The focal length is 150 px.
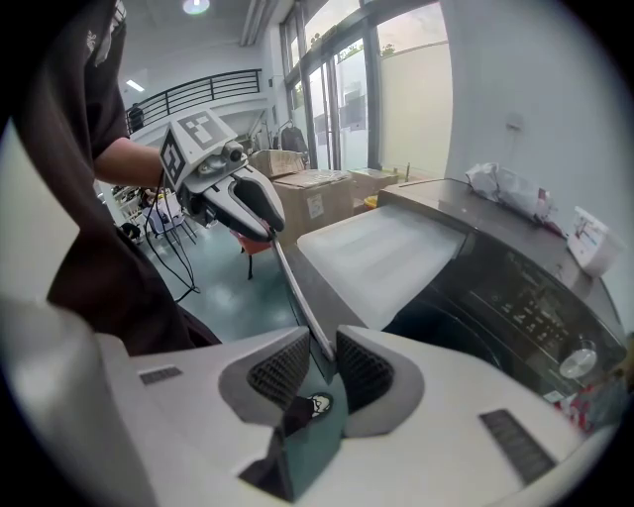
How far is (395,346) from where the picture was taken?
6.2 centimetres

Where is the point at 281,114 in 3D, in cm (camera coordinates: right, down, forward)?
(-92.0, -305.4, 256.6)

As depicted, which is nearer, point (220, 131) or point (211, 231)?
point (220, 131)

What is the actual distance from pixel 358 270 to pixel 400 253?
62 mm

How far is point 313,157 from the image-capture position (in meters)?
2.541

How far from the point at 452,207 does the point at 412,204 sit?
77mm

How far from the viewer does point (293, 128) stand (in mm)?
2176

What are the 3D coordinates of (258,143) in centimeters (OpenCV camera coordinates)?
(-172.4, -286.8, 325.9)

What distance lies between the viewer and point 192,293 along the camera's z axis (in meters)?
1.137

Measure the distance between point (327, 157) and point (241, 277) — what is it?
7.235 ft

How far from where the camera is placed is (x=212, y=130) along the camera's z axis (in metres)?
0.127

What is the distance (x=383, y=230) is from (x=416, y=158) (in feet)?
4.868

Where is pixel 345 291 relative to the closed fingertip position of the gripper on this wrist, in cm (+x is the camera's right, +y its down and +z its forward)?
(2.8, -1.4, 3.2)

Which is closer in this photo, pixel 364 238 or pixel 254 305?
pixel 364 238

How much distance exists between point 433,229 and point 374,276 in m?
0.153

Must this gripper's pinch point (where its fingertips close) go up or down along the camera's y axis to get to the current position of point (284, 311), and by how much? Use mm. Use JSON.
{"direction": "down", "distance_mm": 379}

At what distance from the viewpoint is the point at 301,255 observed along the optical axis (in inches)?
6.87

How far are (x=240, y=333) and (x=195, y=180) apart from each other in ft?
3.499

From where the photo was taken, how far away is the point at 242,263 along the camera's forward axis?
141.7 centimetres

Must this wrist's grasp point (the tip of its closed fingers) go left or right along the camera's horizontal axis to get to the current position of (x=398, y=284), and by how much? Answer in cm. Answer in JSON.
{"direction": "right", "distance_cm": 8.7}

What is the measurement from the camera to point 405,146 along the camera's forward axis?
1.172 meters

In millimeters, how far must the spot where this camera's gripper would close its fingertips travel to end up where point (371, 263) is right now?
88

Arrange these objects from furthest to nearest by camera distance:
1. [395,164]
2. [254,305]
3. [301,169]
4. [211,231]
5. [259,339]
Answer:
[211,231] → [395,164] → [254,305] → [301,169] → [259,339]

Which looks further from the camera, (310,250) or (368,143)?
(368,143)

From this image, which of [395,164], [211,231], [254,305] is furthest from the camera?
[211,231]

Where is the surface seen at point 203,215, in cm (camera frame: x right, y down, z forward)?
(-17.8, -5.3, 18.4)

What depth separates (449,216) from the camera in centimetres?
19.7
